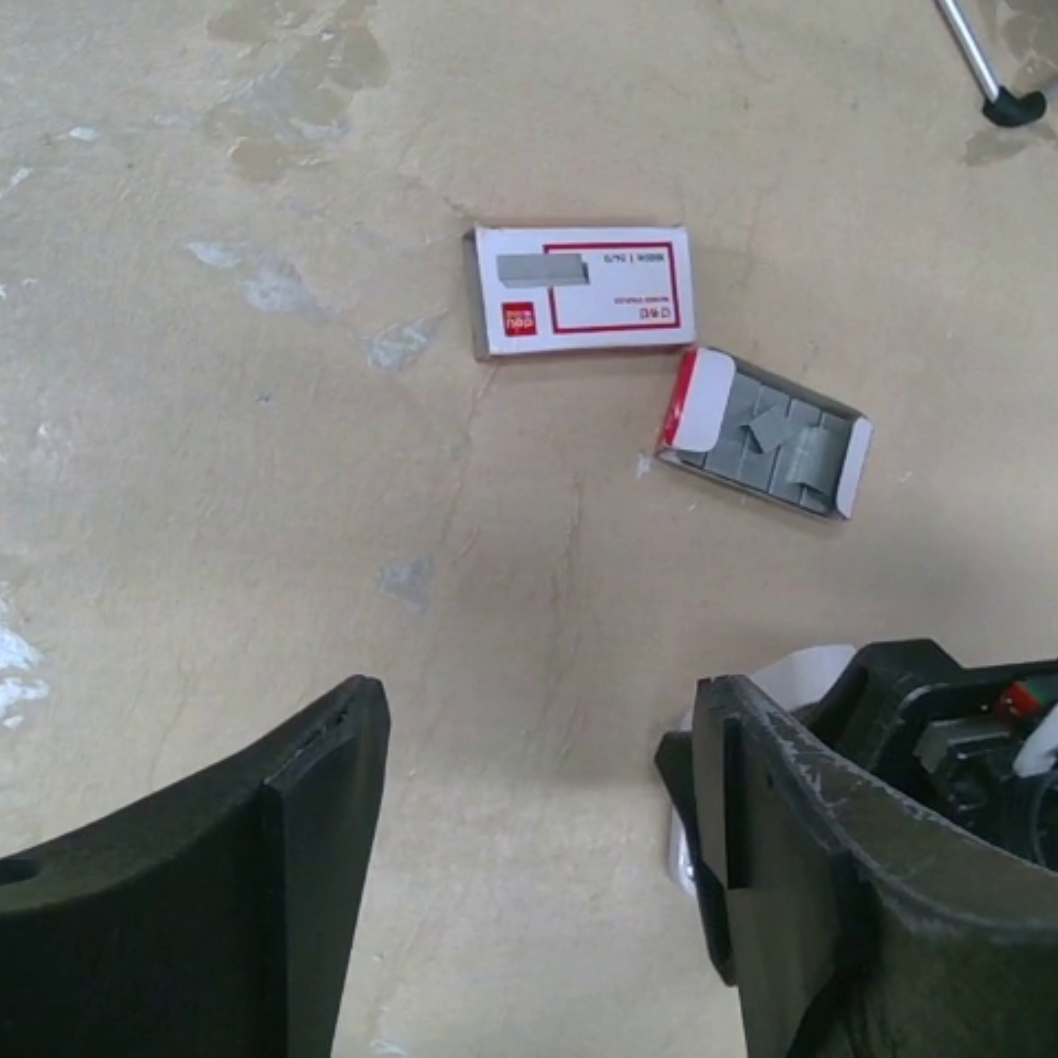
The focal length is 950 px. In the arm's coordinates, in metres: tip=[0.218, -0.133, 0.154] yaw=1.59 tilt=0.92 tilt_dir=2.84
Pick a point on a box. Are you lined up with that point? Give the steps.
Box: at (585, 287)
Going straight down, the gripper lands at: (389, 633)
Gap right in the image ≈ 0.053 m
Gap up in the image ≈ 0.104 m
Image right, in the arm's axes = (cos(yaw), sin(yaw)) = (cos(1.59), sin(1.59)) = (-0.019, 1.000)
Image up, in the arm's axes = (-sin(yaw), cos(yaw)) = (-1.000, -0.019)
Move = gap right × image right + gap up × image up = 0.053 × (-0.019, 1.000) + 0.104 × (-1.000, -0.019) = (-0.105, 0.051) m
Target = tip + move = (0.218, -0.133) + (-0.105, 0.051) = (0.113, -0.082) m
Distance to move = √((-0.105)² + 0.051²) = 0.117 m
Lined up (within 0.02 m)? 0.117 ≥ 0.02, so no
